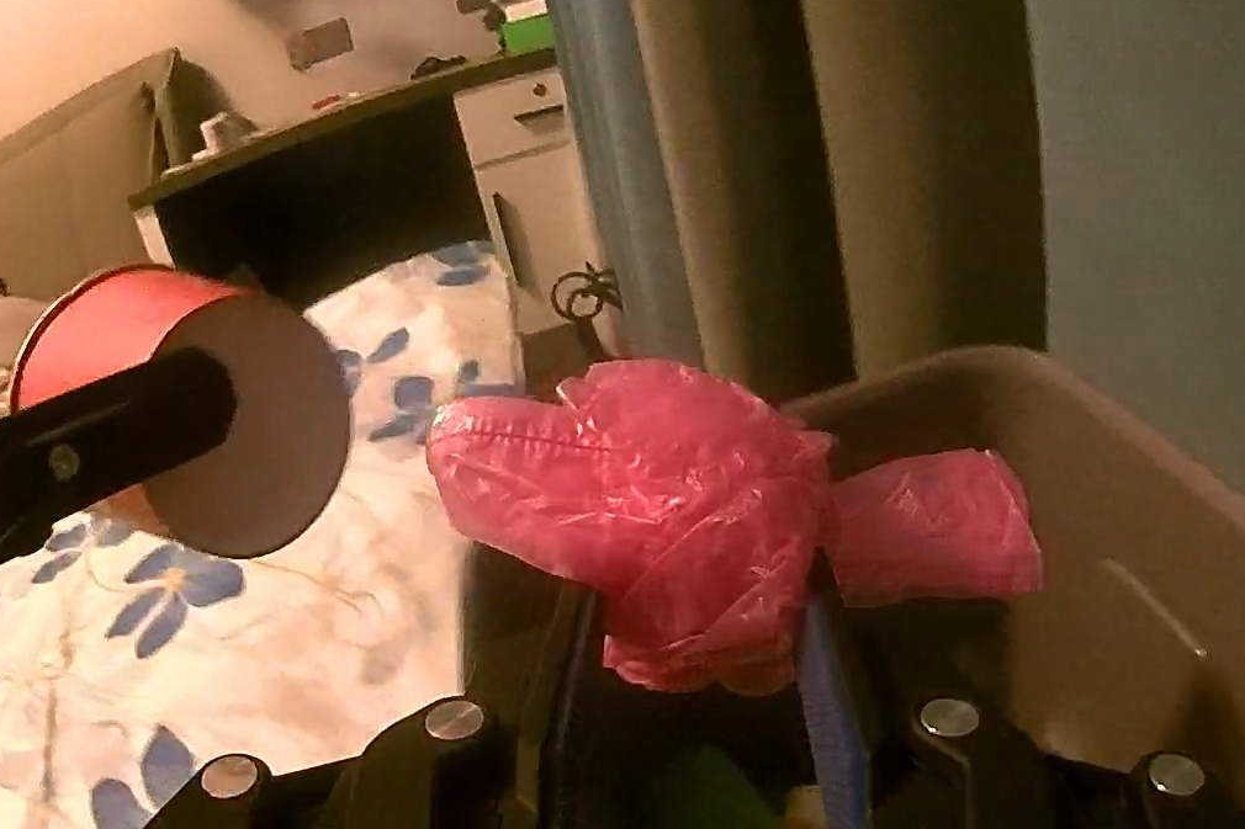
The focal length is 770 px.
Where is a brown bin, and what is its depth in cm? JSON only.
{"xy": [1183, 623], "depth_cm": 21.4}
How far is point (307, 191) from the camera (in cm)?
151.1
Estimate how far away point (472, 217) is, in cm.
149.4
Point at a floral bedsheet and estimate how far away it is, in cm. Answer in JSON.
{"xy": [122, 657], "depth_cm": 27.5}
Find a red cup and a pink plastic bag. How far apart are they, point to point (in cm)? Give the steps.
Red cup: pixel (239, 501), depth ≈ 12.7 cm
Pink plastic bag: pixel (663, 490), depth ≈ 11.3 cm
Offset across the image ≈ 8.3 cm
Depth offset = 12.7 − 11.3 = 1.4 cm
Total distance = √(offset across the image² + depth offset²) = √(8.3² + 1.4²) = 8.4 cm
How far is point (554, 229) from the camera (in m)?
1.452
